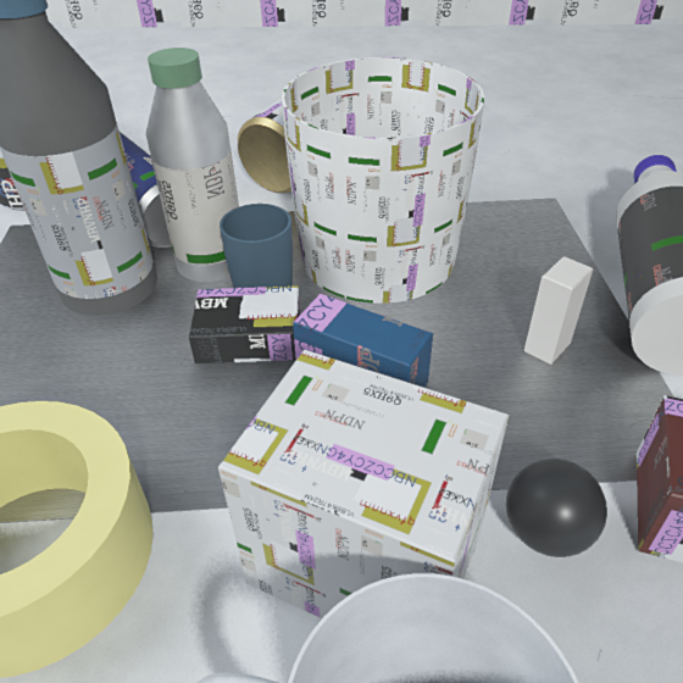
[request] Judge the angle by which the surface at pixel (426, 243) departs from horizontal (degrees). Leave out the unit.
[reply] 87
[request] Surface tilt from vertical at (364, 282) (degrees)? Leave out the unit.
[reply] 4
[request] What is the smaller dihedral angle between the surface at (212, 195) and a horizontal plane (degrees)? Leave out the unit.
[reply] 90
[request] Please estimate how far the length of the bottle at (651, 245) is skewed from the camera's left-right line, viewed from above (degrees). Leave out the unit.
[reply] 77
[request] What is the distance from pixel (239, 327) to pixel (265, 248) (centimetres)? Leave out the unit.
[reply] 5.4
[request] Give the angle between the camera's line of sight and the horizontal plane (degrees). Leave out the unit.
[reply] 43
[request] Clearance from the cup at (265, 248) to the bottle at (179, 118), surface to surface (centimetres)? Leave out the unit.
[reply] 0.7
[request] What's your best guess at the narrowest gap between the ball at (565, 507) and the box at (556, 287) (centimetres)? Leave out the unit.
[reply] 9.5
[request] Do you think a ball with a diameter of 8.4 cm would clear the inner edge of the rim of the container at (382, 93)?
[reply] yes
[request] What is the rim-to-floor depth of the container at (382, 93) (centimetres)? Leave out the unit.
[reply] 12.0
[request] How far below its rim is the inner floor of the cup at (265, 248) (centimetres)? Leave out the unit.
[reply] 5.3
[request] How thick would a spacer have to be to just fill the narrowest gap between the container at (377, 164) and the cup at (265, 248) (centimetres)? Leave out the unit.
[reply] 0.8
